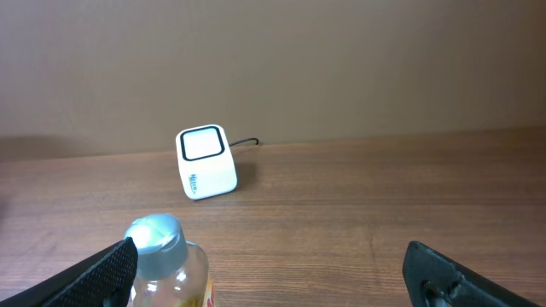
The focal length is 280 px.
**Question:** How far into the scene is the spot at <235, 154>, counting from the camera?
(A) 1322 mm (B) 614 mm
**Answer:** B

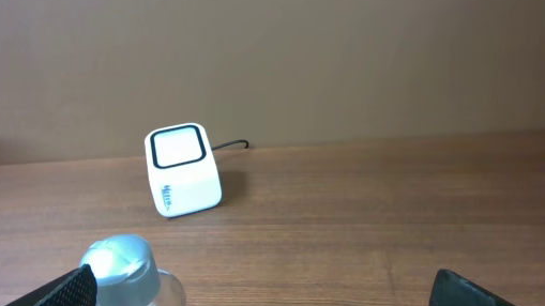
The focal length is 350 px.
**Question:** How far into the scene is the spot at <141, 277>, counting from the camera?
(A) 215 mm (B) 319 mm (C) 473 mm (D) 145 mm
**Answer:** D

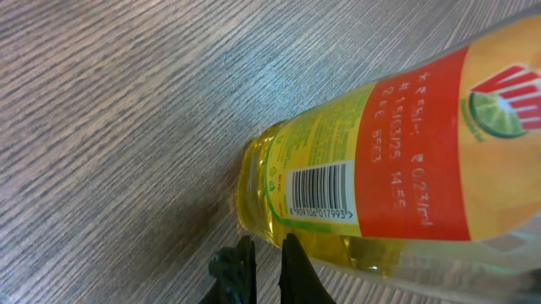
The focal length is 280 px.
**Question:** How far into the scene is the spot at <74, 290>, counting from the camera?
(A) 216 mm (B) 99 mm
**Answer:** B

